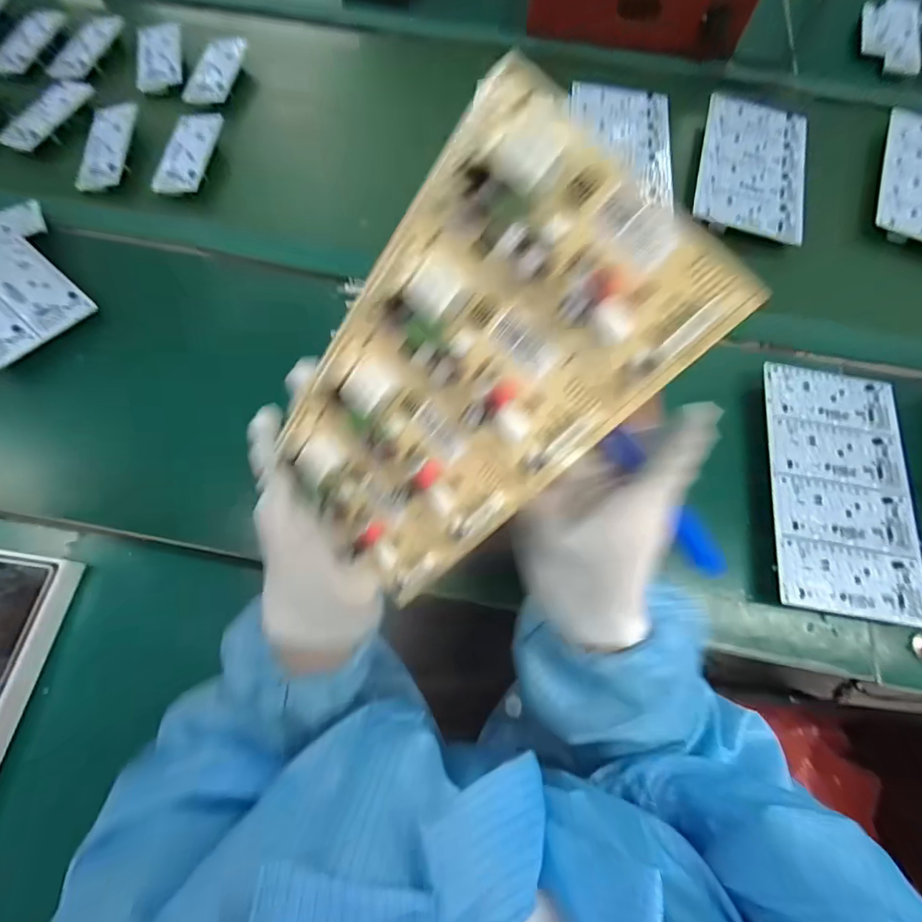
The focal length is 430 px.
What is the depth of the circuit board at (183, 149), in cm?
50.3
